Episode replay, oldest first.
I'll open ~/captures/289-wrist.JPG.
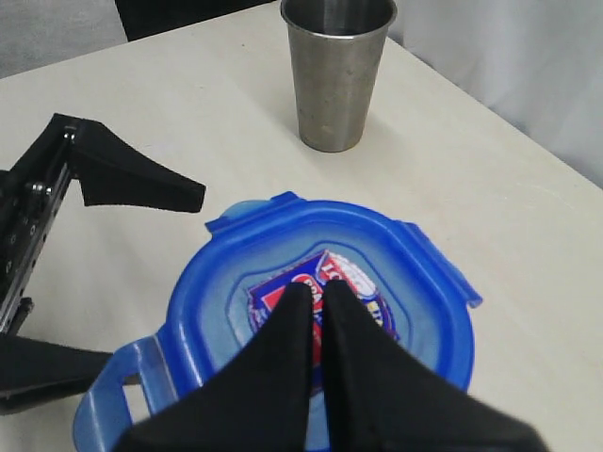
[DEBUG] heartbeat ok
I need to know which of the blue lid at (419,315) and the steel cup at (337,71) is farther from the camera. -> steel cup
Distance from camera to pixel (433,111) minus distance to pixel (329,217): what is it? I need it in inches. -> 13.1
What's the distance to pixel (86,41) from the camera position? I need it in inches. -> 84.7
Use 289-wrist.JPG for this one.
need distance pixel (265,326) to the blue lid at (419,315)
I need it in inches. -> 2.5
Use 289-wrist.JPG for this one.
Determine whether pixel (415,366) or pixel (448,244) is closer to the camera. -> pixel (415,366)
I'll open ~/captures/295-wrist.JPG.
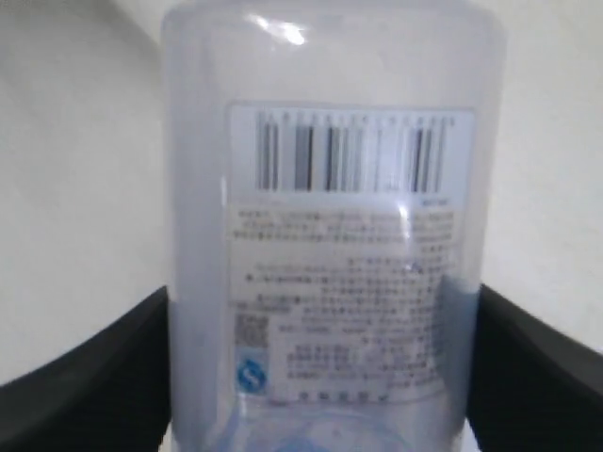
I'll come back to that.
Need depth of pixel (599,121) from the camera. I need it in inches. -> 9.5
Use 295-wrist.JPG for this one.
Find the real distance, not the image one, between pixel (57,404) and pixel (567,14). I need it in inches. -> 10.8
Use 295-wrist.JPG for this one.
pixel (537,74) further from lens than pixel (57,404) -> yes
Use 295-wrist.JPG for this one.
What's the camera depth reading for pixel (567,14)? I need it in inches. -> 9.4
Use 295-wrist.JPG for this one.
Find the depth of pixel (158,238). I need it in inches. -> 10.4
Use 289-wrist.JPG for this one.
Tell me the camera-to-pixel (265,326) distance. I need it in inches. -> 3.6
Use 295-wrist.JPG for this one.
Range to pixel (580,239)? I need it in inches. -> 9.8
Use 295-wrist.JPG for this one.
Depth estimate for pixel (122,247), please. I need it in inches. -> 10.4
